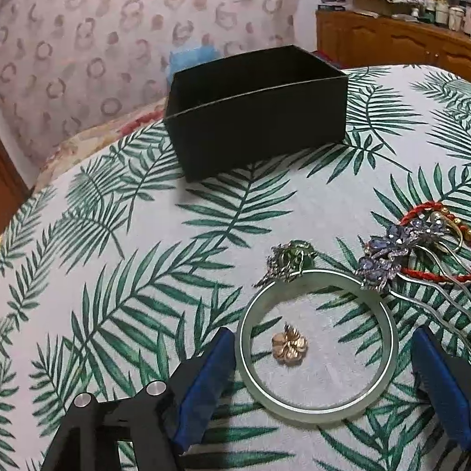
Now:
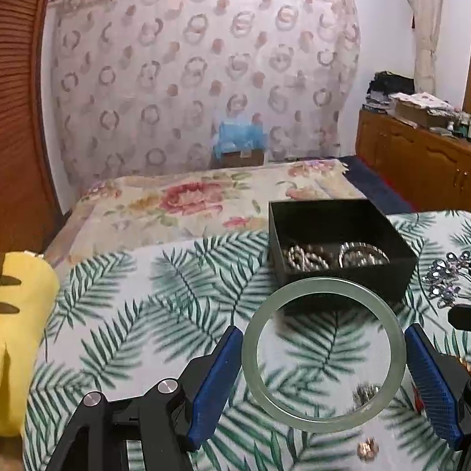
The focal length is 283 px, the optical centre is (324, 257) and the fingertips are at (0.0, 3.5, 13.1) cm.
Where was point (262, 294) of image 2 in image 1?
[168, 168]
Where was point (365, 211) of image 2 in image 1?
[297, 62]
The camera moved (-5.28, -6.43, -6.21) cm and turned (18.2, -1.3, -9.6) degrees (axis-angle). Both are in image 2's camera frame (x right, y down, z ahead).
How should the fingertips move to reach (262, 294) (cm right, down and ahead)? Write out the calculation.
Match in image 1: (168, 168)
Lens distortion: too large to triangulate
Depth by eye ≈ 28.0 cm
Right of the camera ≈ -6.3 cm
Down from the camera ≈ 3.7 cm
Offset = (right, down, depth) - fingertips = (-6.3, 3.7, 28.0) - (0.0, 3.5, 13.1) = (-6.3, 0.2, 14.9) cm
Between the fingers? no
